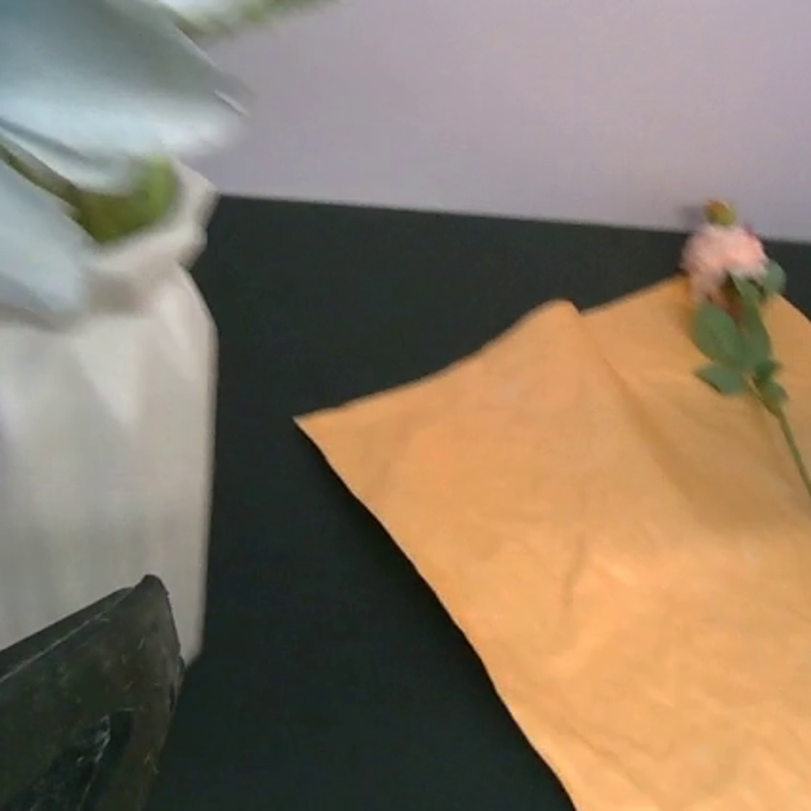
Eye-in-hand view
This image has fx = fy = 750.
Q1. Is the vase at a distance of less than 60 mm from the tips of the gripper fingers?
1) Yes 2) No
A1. 2

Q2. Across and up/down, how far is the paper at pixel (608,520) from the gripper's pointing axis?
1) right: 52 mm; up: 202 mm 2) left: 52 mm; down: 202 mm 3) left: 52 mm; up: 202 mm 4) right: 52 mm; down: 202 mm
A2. 4

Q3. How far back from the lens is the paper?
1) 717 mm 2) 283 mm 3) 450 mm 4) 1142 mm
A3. 3

